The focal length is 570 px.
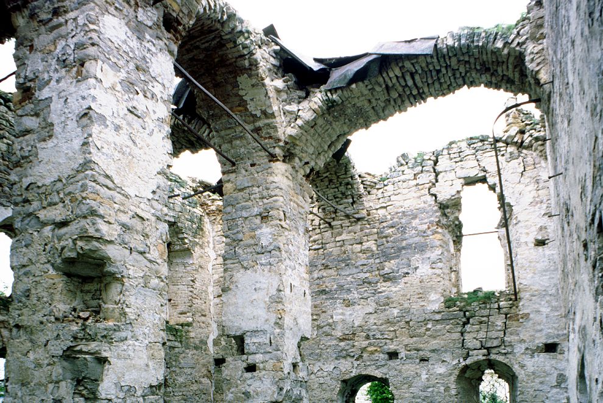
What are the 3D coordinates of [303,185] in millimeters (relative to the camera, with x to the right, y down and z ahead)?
(22, -235, 8180)

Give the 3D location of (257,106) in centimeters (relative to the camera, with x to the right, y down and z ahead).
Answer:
(-58, -127, 765)

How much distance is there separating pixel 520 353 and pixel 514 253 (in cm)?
159

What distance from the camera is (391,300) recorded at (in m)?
10.2

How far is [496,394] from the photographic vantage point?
42.3ft

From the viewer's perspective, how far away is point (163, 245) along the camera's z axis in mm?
4988

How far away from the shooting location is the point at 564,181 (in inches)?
200

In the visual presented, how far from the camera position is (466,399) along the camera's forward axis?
9.45 m

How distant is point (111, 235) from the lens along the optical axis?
4.39 metres

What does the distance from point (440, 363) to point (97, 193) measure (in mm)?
6995

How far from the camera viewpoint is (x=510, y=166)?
9.72 m

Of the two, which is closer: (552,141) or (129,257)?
(129,257)

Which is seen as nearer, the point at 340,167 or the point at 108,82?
the point at 108,82

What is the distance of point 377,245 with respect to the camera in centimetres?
1061

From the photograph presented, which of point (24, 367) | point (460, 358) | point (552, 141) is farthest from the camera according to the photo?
point (460, 358)

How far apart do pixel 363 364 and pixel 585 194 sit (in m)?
7.44

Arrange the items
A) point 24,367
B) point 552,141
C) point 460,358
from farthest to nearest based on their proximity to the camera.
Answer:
point 460,358, point 552,141, point 24,367

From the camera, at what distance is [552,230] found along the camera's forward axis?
9109 millimetres

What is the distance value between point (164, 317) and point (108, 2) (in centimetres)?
273

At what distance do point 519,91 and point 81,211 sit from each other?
5.80m

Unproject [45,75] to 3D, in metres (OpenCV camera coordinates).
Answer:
(-2.14, -1.05, 4.78)

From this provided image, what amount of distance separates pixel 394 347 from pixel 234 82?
17.6 feet

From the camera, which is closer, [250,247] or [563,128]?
[563,128]
